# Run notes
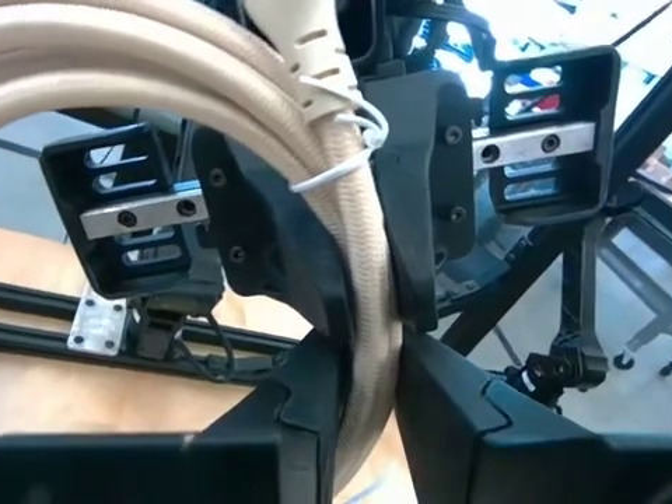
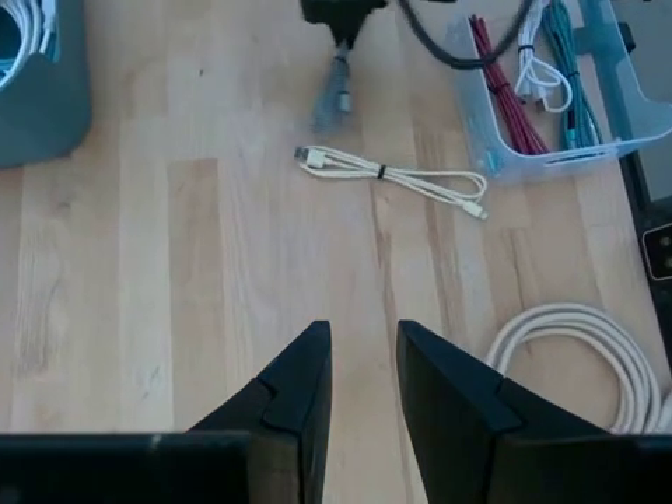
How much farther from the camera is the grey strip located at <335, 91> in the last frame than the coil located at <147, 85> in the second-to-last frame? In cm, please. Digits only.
35.6
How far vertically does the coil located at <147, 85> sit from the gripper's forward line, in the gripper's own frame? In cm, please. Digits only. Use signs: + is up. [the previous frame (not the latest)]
5.7
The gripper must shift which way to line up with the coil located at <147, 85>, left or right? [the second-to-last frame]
left
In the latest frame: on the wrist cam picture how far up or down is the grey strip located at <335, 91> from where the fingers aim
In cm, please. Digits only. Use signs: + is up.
5.6
